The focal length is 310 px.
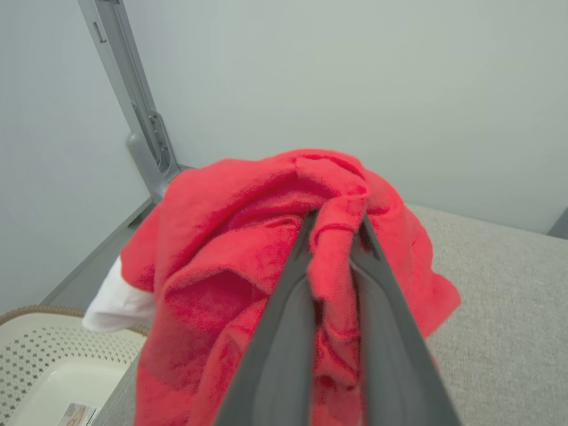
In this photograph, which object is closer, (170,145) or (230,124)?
(230,124)

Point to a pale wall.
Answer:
(430, 73)

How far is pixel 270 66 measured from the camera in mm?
591

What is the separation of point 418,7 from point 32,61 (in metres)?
0.588

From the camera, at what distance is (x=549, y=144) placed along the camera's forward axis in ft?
1.545

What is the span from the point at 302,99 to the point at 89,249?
0.538m

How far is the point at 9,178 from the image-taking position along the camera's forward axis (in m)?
0.514

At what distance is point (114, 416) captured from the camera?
0.768 feet

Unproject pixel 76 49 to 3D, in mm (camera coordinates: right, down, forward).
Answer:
(-348, -275, 544)

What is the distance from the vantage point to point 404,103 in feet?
1.745

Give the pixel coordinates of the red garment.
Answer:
(238, 251)

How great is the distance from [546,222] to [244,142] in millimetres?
683

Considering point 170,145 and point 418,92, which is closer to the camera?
point 418,92

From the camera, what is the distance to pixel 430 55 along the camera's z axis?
0.462m

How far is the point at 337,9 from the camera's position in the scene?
47.6 cm

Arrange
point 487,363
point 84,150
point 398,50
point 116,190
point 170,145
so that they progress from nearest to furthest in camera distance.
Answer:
point 487,363 → point 398,50 → point 84,150 → point 116,190 → point 170,145

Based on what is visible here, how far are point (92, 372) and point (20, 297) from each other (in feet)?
0.588

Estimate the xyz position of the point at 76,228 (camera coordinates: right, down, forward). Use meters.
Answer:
(-0.400, 0.029, 0.651)

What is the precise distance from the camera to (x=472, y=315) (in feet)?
0.812
